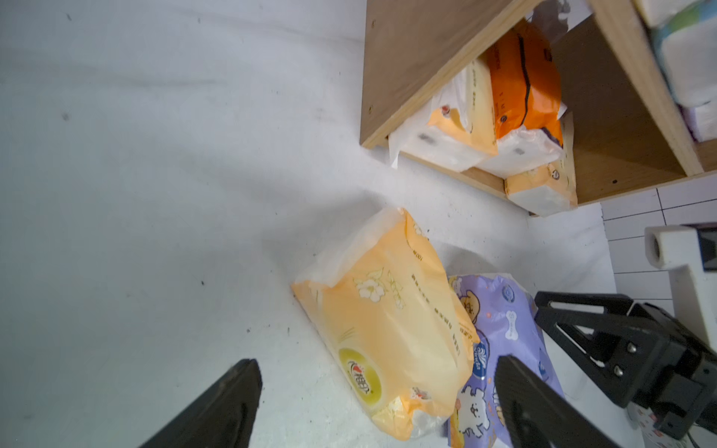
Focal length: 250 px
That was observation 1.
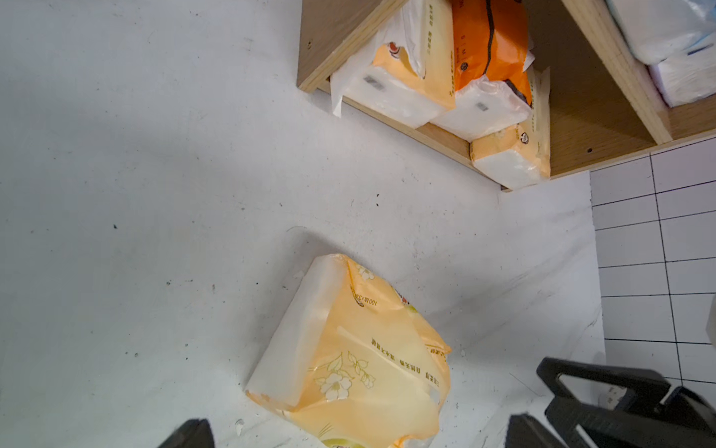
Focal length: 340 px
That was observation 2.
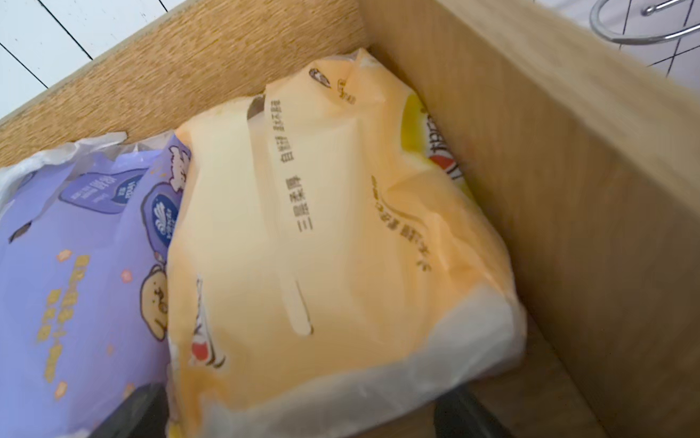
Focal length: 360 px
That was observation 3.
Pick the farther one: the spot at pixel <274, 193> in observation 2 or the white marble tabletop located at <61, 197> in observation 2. the spot at pixel <274, 193> in observation 2
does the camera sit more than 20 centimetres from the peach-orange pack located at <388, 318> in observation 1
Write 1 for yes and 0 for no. 0
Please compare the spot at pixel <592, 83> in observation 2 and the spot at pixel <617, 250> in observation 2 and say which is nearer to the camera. the spot at pixel <592, 83> in observation 2
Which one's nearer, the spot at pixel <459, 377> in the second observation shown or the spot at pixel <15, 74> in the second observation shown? the spot at pixel <15, 74> in the second observation shown
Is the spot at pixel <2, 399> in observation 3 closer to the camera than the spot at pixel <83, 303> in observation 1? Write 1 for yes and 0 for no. 1
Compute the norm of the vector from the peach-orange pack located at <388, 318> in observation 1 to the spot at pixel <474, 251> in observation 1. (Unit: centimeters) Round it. 19 centimetres
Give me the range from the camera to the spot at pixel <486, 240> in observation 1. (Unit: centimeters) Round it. 31 centimetres
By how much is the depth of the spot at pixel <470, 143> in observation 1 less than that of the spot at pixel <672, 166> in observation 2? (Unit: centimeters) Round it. 48 centimetres
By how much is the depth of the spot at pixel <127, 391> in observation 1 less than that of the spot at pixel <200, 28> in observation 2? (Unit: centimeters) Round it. 10 centimetres
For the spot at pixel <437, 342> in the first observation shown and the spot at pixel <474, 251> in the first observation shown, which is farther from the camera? the spot at pixel <474, 251> in the first observation shown
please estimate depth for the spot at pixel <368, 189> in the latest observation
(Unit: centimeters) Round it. 11 centimetres
